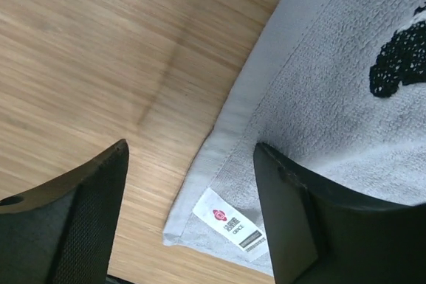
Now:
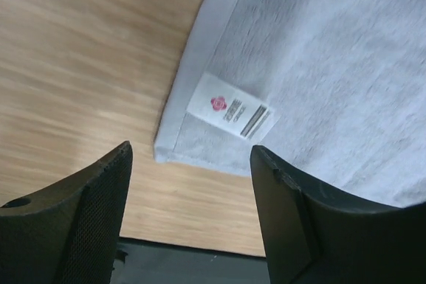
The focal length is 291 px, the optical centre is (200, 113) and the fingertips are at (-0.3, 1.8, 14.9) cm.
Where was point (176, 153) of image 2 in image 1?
[183, 239]
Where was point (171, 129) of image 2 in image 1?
[179, 222]
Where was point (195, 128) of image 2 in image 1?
[199, 226]
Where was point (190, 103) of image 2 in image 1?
[195, 207]
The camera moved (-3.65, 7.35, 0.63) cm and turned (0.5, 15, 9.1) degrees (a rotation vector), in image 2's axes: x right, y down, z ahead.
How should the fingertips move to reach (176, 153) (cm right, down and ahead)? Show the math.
Match in image 1: (183, 239)
Lens distortion: small
Without the rotation = (183, 239) rotated by (-0.5, -15, -9.1) degrees = (126, 255)
Disparity in y = 255 − 153 = 102 px
Pixels from centre = 255 − 113 = 142 px
Depth = (focal length × move down − pixels from centre × move ahead) / disparity = (291 × 7.35 − 142 × 0.63) / 102 = (2138.85 − 89.46) / 102 = 2049.39 / 102 = 20.1 cm
Right of the camera = (x − centre x) × depth / focal length = (176 − 200) × 20.1 / 291 = -1.7 cm
Down from the camera = (y − centre y) × depth / focal length = (153 − 113) × 20.1 / 291 = 2.8 cm
Offset = (right, down, depth) − fingertips = (-1.7, 2.8, 20.1) − (-0.3, 1.8, 14.9) = (-1.4, 1.0, 5.2) cm
Is that point where the fingertips would close? no
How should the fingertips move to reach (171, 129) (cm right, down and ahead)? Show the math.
Match in image 1: (179, 222)
Lens distortion: small
Without the rotation = (179, 222) rotated by (-0.5, -15, -9.1) degrees = (118, 238)
Disparity in y = 238 − 129 = 109 px
Pixels from centre = 238 − 113 = 125 px
Depth = (focal length × move down − pixels from centre × move ahead) / disparity = (291 × 7.35 − 125 × 0.63) / 109 = (2138.85 − 78.75) / 109 = 2060.1 / 109 = 18.9 cm
Right of the camera = (x − centre x) × depth / focal length = (171 − 200) × 18.9 / 291 = -1.9 cm
Down from the camera = (y − centre y) × depth / focal length = (129 − 113) × 18.9 / 291 = 1.0 cm
Offset = (right, down, depth) − fingertips = (-1.9, 1.0, 18.9) − (-0.3, 1.8, 14.9) = (-1.6, -0.8, 4.0) cm
Is that point where the fingertips would close? no
